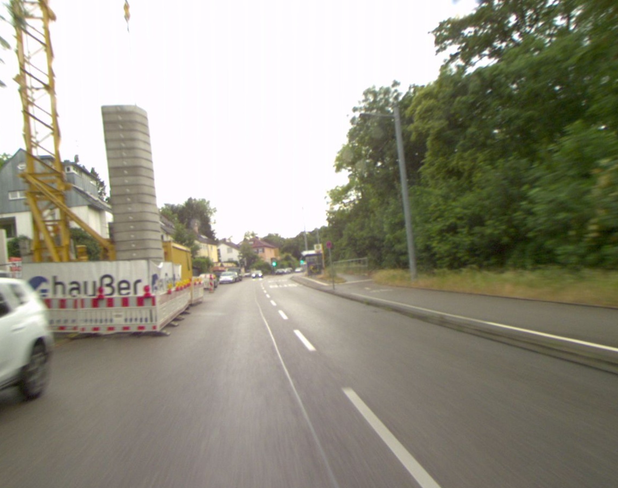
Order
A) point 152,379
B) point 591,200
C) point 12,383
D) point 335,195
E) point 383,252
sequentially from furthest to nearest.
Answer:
point 335,195 > point 383,252 > point 591,200 > point 152,379 > point 12,383

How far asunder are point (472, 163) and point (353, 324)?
539 inches

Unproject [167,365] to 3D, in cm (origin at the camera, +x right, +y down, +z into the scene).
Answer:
(-261, 219, 853)

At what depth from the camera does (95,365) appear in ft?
28.4

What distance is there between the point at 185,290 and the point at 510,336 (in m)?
12.1

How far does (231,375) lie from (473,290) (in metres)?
12.0

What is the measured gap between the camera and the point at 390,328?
12.4 meters

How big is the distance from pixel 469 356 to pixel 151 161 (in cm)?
1105

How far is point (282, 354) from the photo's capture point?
917cm

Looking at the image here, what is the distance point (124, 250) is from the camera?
14.2 metres

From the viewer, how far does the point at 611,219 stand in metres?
12.6

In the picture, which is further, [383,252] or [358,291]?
[383,252]

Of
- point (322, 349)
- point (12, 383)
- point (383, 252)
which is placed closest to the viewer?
point (12, 383)

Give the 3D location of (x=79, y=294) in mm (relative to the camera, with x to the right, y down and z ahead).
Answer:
(-6005, 1311, 12046)

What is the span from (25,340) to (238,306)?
15725mm

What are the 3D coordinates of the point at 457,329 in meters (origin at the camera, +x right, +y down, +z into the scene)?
(3.15, 1.87, 11.04)

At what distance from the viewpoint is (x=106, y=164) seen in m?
14.2

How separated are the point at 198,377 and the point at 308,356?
2.25 m

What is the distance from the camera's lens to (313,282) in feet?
129

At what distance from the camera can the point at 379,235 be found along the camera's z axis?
117ft

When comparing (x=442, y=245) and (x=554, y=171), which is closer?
(x=554, y=171)

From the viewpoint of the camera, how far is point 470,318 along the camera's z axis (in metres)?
12.3
